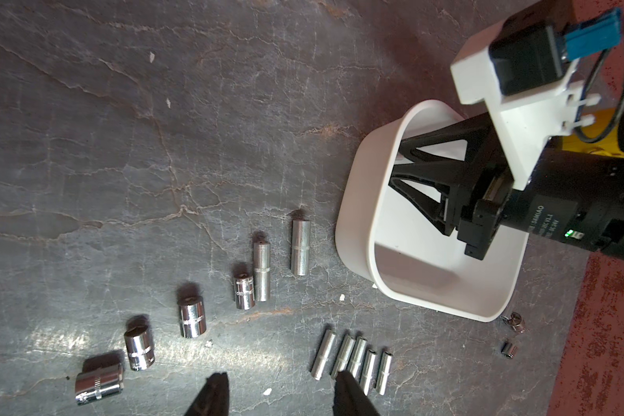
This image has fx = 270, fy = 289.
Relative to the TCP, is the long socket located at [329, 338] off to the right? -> Yes
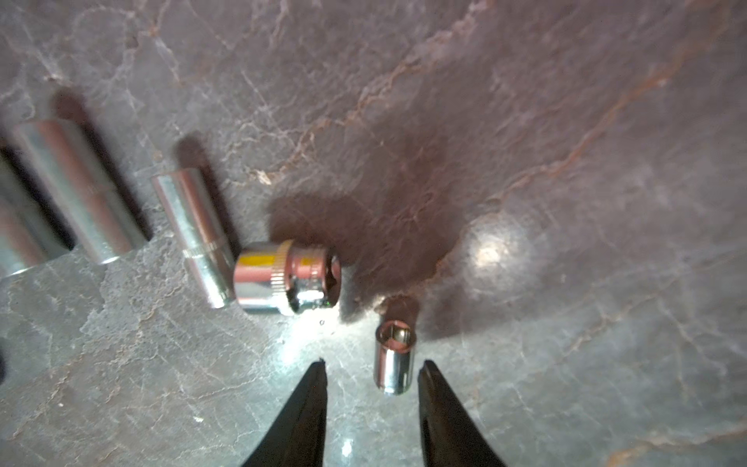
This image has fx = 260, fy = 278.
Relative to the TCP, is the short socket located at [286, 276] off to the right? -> No
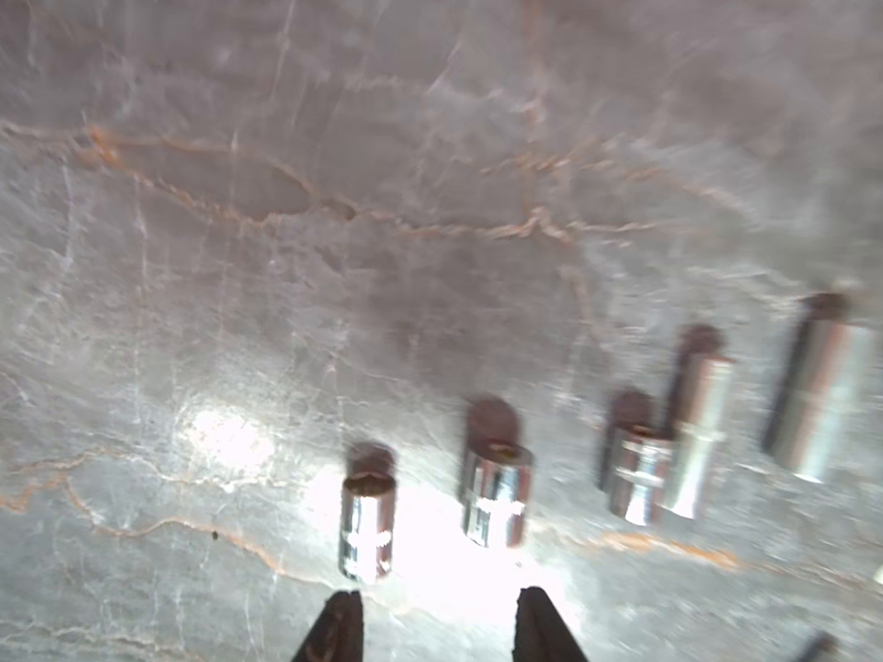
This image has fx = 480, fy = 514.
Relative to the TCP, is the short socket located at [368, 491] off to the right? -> No
